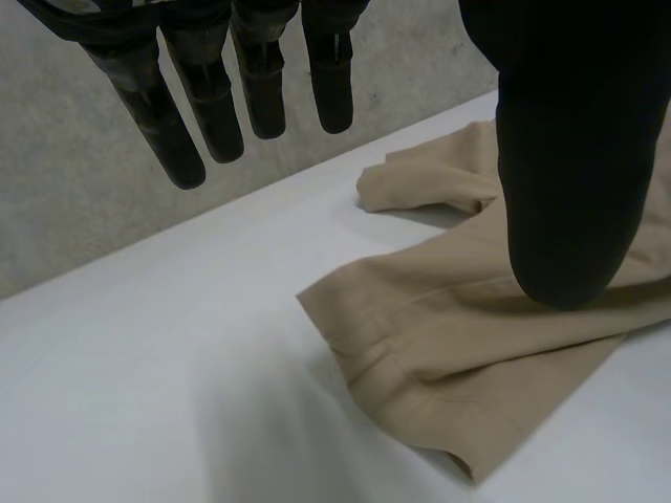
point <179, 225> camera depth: 69.6 cm
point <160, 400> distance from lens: 34.5 cm
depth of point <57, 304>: 55.9 cm
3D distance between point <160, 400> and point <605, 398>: 33.0 cm
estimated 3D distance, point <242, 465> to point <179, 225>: 50.5 cm
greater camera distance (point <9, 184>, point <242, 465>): point <9, 184>
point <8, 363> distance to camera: 46.3 cm
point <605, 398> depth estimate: 25.5 cm
